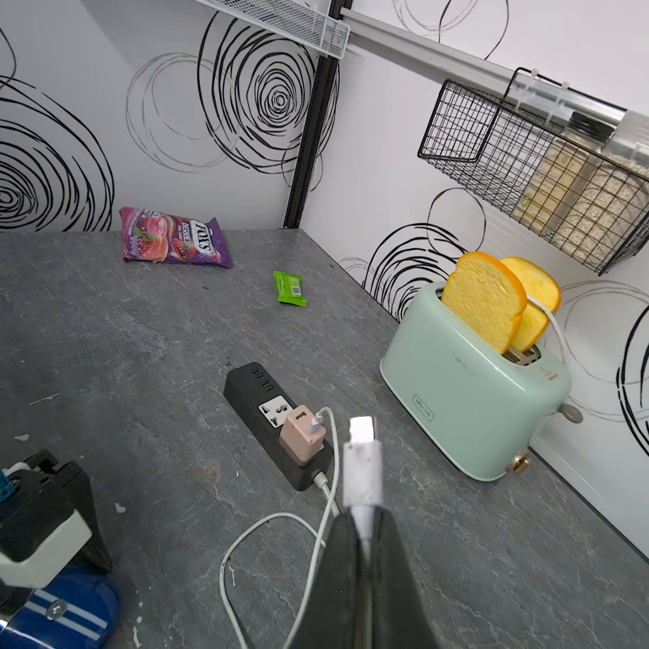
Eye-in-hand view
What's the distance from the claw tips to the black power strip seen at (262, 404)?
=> 359mm
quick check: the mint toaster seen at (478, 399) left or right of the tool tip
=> right
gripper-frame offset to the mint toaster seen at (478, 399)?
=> right: 138mm / down: 186mm / forward: 293mm
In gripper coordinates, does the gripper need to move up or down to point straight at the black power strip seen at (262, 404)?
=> down
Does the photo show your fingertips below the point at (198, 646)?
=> no
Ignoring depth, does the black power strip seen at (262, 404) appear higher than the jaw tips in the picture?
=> yes
